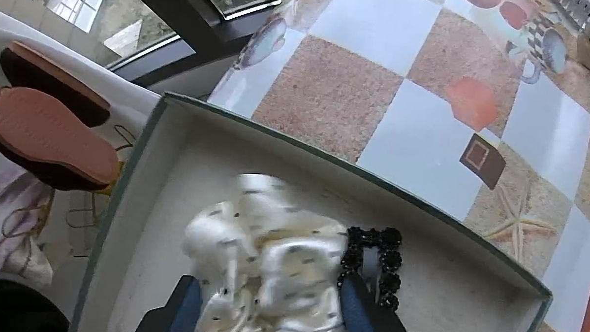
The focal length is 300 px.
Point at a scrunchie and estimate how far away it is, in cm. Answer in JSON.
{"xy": [273, 304], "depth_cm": 10.9}
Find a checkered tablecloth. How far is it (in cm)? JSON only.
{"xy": [376, 67], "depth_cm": 14.9}
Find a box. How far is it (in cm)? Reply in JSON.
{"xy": [120, 205], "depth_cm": 15.4}
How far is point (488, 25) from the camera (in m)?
0.13
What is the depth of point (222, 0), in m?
0.62
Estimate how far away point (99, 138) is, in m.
0.41
